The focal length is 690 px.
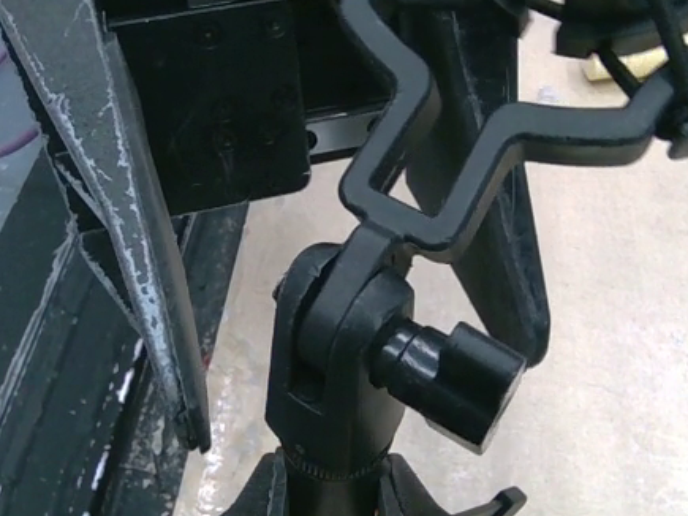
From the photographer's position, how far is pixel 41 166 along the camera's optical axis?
0.447 metres

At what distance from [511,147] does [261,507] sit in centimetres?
6.5

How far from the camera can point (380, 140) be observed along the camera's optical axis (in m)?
0.104

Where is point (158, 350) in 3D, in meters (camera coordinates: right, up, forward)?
(-0.029, -0.015, 0.109)

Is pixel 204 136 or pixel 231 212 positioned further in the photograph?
pixel 231 212

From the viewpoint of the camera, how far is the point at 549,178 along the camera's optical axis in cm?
41.4

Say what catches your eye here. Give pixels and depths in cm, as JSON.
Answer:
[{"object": "swivel joint", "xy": [345, 345], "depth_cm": 9.0}]

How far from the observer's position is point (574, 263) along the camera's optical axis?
1.234 ft

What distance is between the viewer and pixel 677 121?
0.096m

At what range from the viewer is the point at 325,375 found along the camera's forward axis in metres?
0.096

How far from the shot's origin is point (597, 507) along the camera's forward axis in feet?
0.979

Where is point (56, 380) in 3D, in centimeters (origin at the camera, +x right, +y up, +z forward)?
(-15.1, -6.4, 35.6)

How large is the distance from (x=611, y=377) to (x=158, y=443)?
22.8 cm

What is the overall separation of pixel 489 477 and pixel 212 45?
0.236 meters

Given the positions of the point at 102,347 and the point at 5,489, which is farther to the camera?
the point at 102,347

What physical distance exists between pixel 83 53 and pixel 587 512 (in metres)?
0.278

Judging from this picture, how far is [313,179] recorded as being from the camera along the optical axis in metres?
0.434

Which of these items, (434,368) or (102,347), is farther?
(102,347)
